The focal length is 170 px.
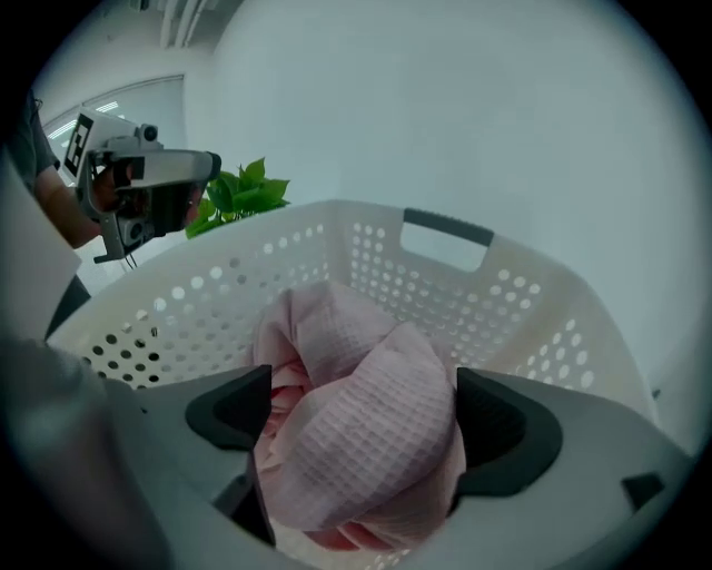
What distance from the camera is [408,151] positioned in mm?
353

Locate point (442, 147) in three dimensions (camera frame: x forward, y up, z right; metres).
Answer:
(0.300, 0.318, 0.191)

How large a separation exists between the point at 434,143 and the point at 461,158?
7.4 centimetres

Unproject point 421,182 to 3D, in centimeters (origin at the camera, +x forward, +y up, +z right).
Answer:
(37.6, 26.4, 15.7)

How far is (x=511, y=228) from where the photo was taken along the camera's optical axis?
0.290 metres

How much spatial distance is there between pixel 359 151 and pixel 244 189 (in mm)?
345

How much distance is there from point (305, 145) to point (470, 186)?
0.618 meters

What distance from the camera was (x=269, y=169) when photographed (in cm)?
75.6

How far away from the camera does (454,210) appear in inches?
14.17

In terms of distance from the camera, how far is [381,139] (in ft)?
1.231

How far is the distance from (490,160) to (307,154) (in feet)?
2.055

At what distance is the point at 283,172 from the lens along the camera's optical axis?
2.293 feet

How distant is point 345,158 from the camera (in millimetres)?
473

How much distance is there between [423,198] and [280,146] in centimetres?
73.1

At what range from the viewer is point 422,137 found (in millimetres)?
314

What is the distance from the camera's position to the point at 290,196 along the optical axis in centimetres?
74.3

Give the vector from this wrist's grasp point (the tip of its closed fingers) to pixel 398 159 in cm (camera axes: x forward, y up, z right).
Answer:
(27.2, 38.5, 11.1)

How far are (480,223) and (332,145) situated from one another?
1.713 ft

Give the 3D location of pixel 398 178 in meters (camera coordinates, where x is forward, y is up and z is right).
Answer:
(0.407, 0.291, 0.107)
